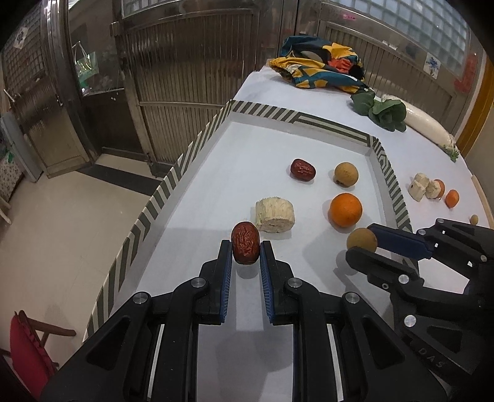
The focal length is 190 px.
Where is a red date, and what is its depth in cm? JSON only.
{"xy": [246, 246], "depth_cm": 11.5}
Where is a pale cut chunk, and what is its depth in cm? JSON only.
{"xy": [275, 215], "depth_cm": 13.7}
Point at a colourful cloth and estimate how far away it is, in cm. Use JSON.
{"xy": [311, 62], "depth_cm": 36.9}
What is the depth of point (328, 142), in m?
0.246
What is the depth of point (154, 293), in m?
0.119
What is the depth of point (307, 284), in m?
0.077
